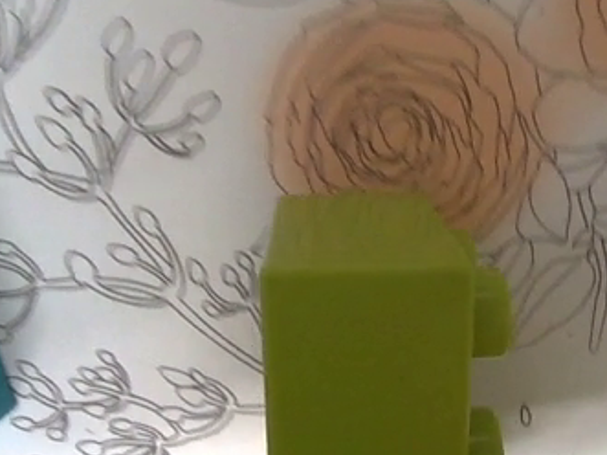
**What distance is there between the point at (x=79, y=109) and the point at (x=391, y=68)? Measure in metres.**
Roughly 0.047 metres.

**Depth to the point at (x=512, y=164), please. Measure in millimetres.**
I'd say 100 millimetres.

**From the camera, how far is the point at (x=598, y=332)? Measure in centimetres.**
Depth: 10.2 centimetres.

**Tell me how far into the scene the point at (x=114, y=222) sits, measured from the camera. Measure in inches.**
Maybe 4.5 inches.

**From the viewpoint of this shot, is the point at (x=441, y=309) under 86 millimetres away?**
Yes.

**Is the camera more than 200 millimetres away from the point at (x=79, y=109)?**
No.

